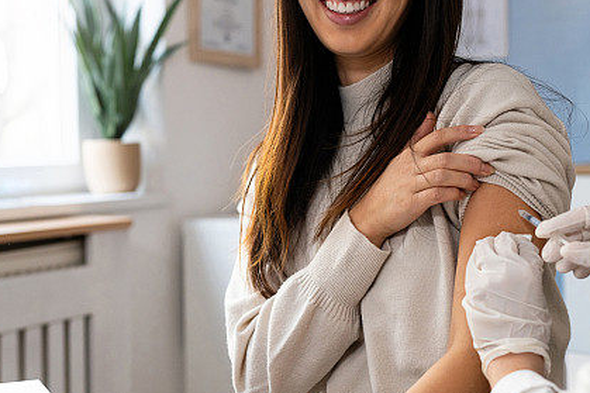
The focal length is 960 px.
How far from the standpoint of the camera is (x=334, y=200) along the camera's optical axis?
141cm

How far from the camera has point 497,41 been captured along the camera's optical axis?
13.0 feet

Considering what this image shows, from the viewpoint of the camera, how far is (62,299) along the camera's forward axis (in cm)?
264

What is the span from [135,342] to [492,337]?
2.17m

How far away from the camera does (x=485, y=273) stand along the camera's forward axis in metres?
1.00

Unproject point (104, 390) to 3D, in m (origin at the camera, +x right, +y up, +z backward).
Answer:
(-0.54, -0.56, -2.81)

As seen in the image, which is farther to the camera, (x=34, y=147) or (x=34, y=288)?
(x=34, y=147)

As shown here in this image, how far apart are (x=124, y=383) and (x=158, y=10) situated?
1.15 meters

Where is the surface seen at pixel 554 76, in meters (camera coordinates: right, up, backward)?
(1.05, 0.49, -3.81)

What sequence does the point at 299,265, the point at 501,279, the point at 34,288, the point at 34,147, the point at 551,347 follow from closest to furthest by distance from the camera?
the point at 501,279 < the point at 551,347 < the point at 299,265 < the point at 34,288 < the point at 34,147

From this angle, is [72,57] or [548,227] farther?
[72,57]

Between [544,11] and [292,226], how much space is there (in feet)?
8.88

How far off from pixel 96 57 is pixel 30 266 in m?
0.70

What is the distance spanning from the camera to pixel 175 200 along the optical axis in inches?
123

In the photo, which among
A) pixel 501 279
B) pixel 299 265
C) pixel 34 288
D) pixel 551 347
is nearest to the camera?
pixel 501 279

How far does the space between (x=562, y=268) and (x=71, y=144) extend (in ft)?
7.54

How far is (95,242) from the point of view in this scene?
8.93 ft

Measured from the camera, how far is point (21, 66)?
2.96 meters

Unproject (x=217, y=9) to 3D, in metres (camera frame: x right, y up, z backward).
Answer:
(-0.26, 0.63, -3.25)

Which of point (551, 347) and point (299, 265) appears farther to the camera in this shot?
point (299, 265)

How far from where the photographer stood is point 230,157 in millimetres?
3363

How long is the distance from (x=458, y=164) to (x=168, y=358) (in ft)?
6.66

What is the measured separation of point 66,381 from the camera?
273 cm
